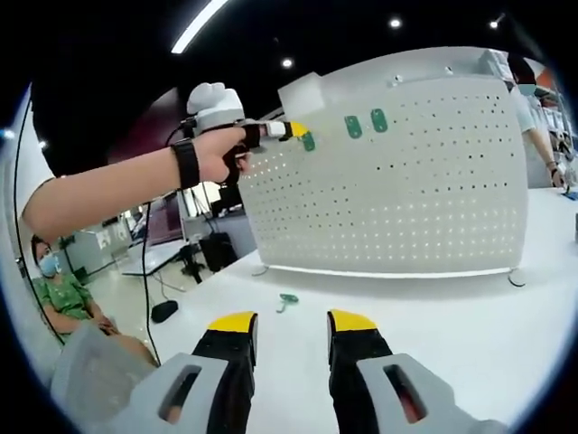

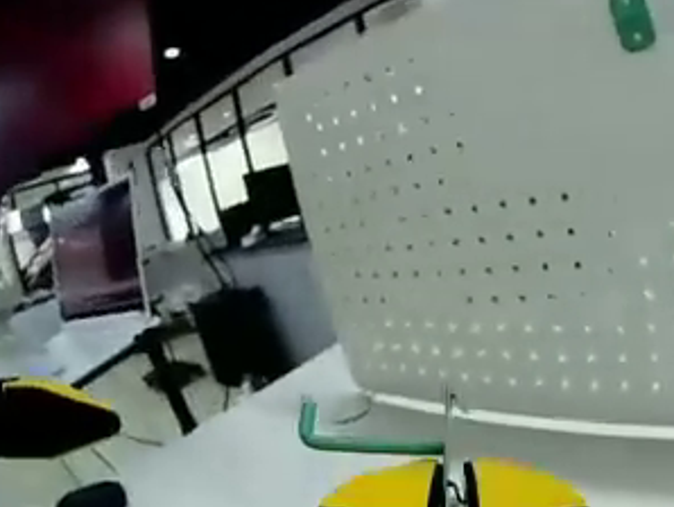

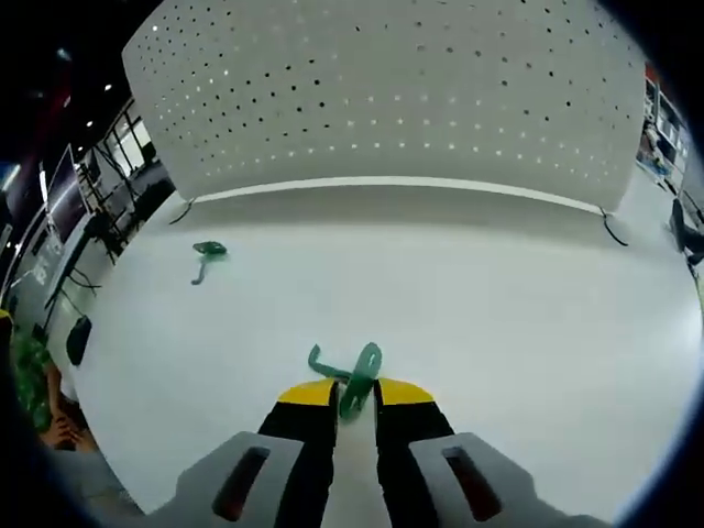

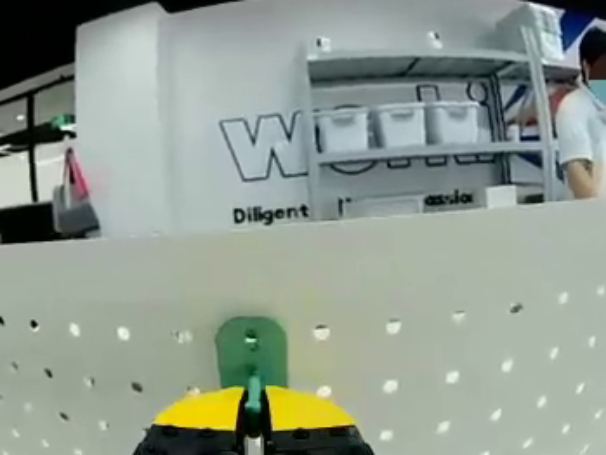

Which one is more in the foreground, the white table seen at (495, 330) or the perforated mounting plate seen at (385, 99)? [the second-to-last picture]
The white table.
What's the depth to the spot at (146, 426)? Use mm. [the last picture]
136 mm.
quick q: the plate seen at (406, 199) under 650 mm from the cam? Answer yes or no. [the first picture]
Yes.
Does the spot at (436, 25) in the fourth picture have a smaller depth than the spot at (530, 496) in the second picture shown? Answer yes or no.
No.
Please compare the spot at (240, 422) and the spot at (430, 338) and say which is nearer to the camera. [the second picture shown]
The spot at (430, 338).
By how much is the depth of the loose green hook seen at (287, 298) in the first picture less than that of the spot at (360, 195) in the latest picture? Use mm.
2108 mm.
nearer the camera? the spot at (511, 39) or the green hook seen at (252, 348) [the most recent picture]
The green hook seen at (252, 348).
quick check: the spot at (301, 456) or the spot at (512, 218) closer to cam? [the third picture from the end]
The spot at (512, 218).
